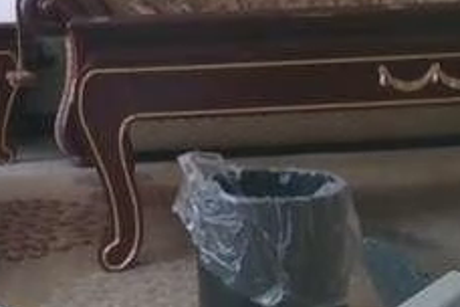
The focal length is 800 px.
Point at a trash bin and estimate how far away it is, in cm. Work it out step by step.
Position in the image: (273, 233)
Endpoints: (192, 237), (358, 237)
Size in pixels = 358 − 192 = 166 px
True size ≈ 22.8 cm
Depth = focal length × true size / size in pixels = 800 × 22.8 / 166 = 109.9 cm
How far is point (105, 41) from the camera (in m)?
1.574
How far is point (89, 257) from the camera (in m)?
1.709
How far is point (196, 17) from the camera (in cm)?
155.9
